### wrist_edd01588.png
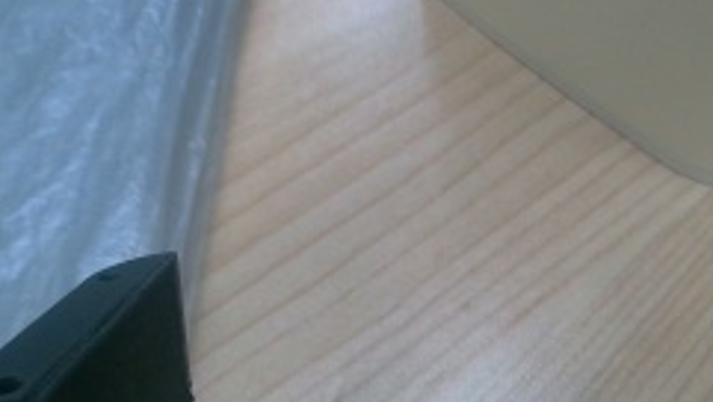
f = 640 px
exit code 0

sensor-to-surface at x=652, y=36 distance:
13.6 centimetres
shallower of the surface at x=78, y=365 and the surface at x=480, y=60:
the surface at x=78, y=365
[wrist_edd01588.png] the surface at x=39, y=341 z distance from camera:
7.1 centimetres
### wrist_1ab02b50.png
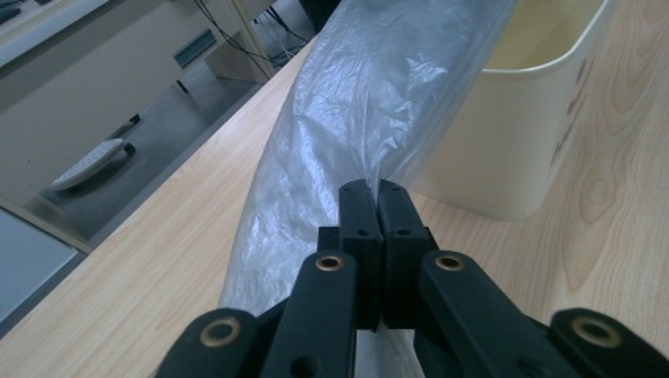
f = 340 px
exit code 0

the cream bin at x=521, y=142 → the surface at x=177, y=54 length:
152.6 centimetres
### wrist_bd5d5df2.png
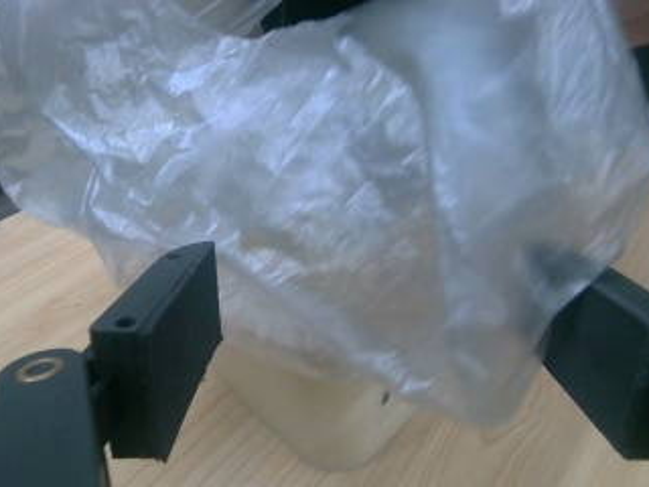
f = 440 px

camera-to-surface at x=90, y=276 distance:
35.5 centimetres
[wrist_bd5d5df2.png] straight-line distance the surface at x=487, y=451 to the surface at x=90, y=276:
31.4 centimetres
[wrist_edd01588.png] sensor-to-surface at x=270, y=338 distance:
13.7 centimetres
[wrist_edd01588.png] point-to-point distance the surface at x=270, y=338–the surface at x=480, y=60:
9.9 centimetres
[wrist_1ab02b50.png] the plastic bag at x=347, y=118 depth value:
14.0 centimetres
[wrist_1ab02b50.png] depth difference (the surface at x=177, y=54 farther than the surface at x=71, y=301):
103.5 centimetres
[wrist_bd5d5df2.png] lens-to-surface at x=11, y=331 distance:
31.5 centimetres
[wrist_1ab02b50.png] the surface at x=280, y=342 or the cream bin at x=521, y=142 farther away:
the cream bin at x=521, y=142
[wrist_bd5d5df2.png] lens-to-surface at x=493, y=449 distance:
21.9 centimetres
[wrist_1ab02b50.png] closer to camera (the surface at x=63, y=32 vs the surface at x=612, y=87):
the surface at x=612, y=87
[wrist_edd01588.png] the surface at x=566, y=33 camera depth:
15.8 centimetres
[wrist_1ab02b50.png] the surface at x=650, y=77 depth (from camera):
31.9 centimetres
